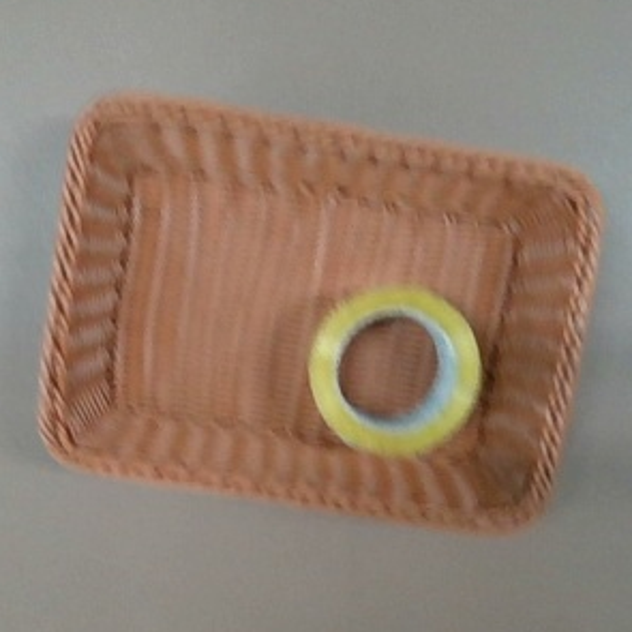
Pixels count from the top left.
What does the tape at (x=425, y=427) measure across, in m? No need to be exact.
0.12
Tell me how wide the brown basket at (x=217, y=223) is. Report lengths in m. No need to be exact.
0.34
How far is the brown basket at (x=217, y=223) from where the picture was taken, in m? No need to be exact.
0.59
Q: distance between the brown basket at (x=217, y=223) and the tape at (x=425, y=427), in m? No need to be exact.
0.20
